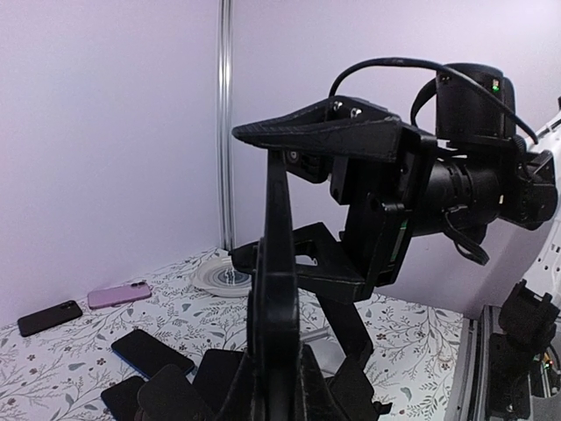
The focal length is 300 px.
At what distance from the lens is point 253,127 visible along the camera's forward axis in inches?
5.68

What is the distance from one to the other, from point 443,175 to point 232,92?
29.82 inches

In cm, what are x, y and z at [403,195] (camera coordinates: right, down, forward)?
(7.0, -0.6, 15.6)

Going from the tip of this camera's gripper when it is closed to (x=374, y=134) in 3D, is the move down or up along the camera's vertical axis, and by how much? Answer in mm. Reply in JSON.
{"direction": "up", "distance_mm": 85}

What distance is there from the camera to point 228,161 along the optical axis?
863 millimetres

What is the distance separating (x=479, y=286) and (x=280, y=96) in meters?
0.65

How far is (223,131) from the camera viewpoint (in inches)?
33.21

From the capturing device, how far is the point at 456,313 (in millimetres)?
512

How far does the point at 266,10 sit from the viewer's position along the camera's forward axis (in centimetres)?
69.6

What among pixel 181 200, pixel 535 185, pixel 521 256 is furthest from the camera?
pixel 181 200

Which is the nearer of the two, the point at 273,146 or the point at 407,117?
the point at 273,146

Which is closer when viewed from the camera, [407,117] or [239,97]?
[407,117]

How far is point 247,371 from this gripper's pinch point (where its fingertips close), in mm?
22

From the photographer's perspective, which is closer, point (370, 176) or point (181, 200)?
point (370, 176)

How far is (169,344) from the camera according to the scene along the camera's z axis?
45.0 cm

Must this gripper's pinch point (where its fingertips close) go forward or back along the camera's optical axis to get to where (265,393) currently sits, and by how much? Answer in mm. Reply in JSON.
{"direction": "back", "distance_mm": 29}

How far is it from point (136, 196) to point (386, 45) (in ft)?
2.17

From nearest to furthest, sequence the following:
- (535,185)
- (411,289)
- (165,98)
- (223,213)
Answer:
(535,185) → (411,289) → (165,98) → (223,213)

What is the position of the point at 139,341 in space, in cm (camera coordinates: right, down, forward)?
(-23.3, 22.8, 43.3)

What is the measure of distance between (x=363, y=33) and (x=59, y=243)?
0.80 metres

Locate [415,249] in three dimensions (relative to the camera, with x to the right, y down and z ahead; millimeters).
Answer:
(303, 95, 605)

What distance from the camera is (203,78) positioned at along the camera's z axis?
0.77 metres

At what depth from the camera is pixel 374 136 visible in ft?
0.43

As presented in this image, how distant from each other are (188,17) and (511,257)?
976 millimetres

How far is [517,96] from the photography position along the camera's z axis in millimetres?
410

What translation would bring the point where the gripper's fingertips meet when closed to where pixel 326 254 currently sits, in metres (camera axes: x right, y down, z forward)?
(0.032, -0.020, 0.099)

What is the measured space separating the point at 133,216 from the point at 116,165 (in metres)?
0.13
